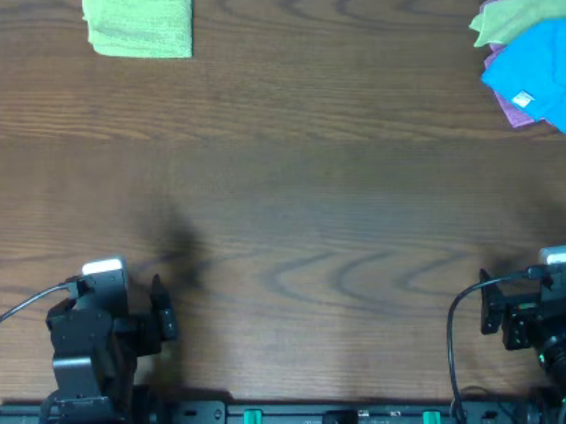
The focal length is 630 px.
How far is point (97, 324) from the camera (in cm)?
59.8
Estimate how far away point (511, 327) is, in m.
0.72
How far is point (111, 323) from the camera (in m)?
0.60
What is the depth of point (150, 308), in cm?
71.3
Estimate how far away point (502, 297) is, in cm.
72.5
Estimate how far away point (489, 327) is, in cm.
74.6
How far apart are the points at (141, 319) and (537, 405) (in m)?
0.46
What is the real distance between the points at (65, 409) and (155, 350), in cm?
15.1
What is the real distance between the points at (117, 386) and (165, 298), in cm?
12.6
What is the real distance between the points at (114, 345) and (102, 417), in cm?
7.0
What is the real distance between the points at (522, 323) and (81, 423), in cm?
48.1
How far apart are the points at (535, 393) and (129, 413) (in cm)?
44.3
